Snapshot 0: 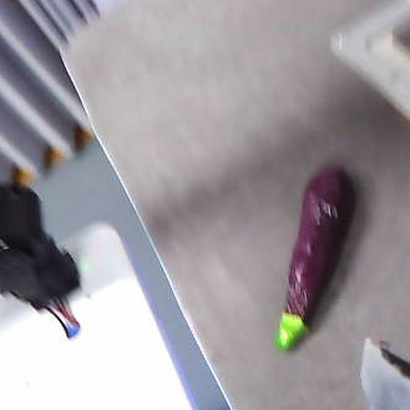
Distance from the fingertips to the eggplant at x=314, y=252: 364 millimeters.
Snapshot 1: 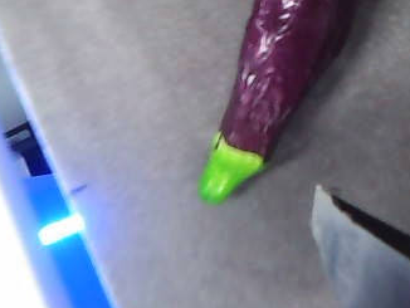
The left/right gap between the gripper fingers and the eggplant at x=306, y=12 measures 62 millimeters right.
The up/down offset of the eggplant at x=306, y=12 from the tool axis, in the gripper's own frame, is 28 millimeters up.
